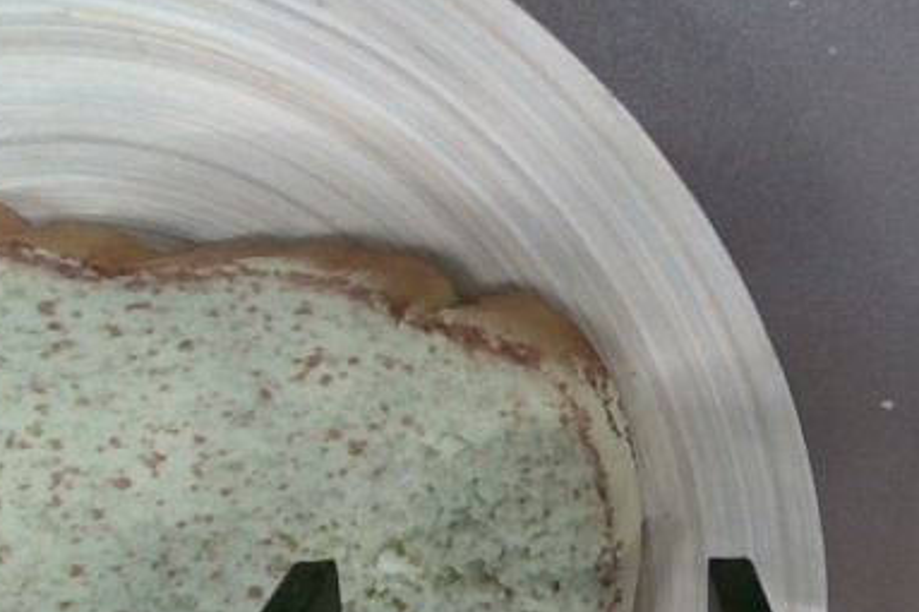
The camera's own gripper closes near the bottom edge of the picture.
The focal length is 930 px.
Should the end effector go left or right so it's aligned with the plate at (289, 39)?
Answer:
left
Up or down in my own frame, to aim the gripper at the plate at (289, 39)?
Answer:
up
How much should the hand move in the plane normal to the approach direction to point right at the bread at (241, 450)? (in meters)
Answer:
0.054 meters to the left, 0.023 meters up
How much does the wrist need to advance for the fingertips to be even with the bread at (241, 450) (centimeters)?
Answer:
1.4 centimeters
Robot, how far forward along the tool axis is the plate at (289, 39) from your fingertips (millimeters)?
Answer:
9 millimeters
